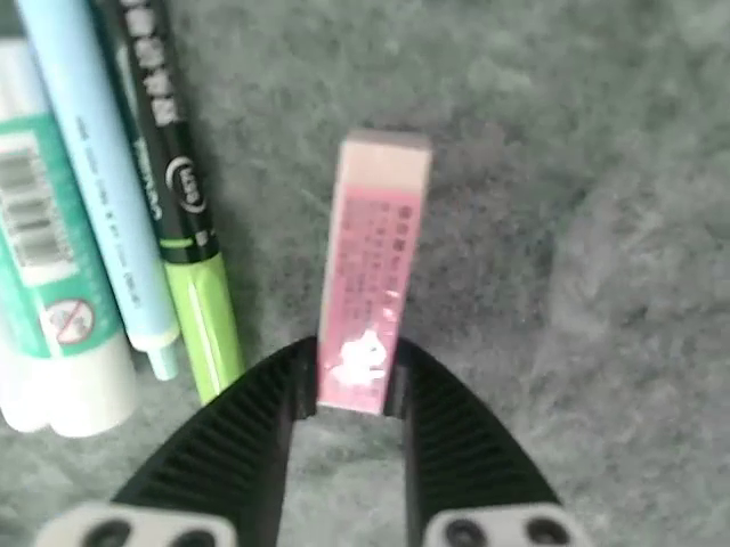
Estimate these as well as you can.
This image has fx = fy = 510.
> Judging by the image, how wide do you think the pink rectangular eraser is?
1.8 cm
> longest dimension the pink rectangular eraser
A. 6.4 cm
B. 13.2 cm
C. 3.1 cm
A
> Give me the range from the camera to the pink rectangular eraser.
A. 10.6 cm
B. 4.8 cm
A
